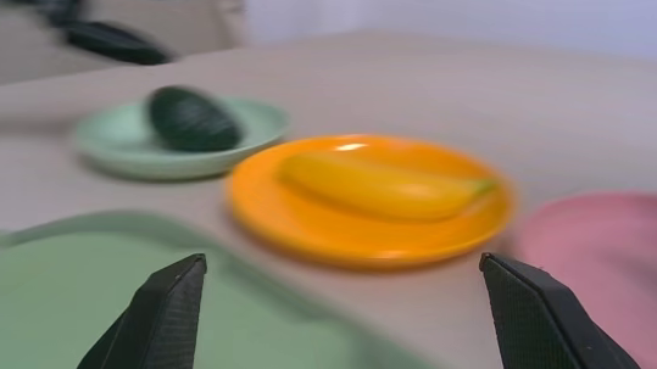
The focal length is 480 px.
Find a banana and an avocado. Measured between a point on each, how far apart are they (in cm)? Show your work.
Banana: pixel (382, 190), depth ≈ 32.0 cm
Avocado: pixel (187, 119), depth ≈ 39.1 cm
Gap across the image ≈ 16.1 cm
Depth gap = 39.1 − 32.0 = 7.1 cm
Distance = √(gap across the image² + depth gap²) = √(16.1² + 7.1²) = 17.6 cm
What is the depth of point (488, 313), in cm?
24.8
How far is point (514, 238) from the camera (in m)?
0.302
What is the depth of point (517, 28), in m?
0.873
